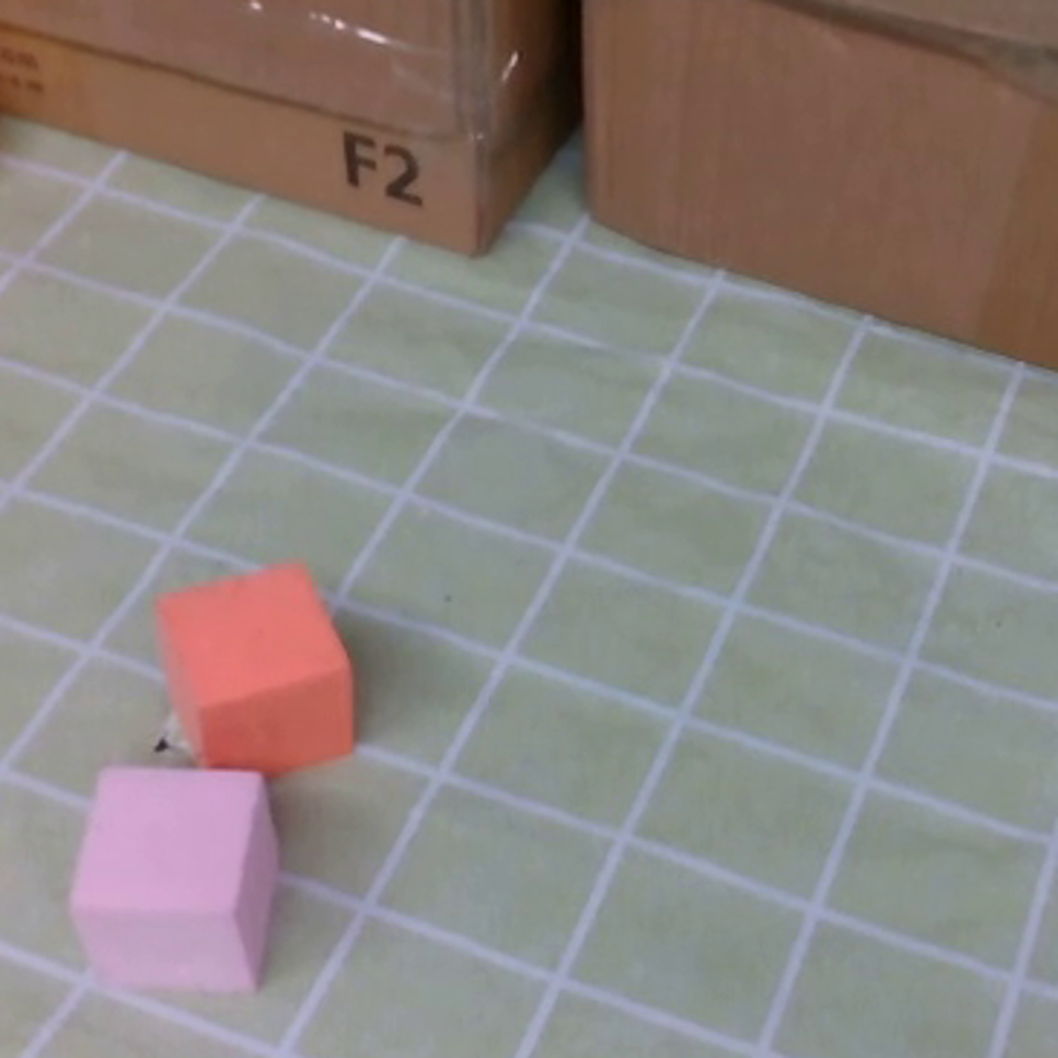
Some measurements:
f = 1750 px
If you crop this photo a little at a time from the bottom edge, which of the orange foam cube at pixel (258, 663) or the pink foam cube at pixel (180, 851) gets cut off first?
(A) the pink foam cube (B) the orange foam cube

(A)

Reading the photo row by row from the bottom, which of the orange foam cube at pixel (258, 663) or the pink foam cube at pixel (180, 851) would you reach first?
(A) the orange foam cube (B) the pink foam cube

(B)

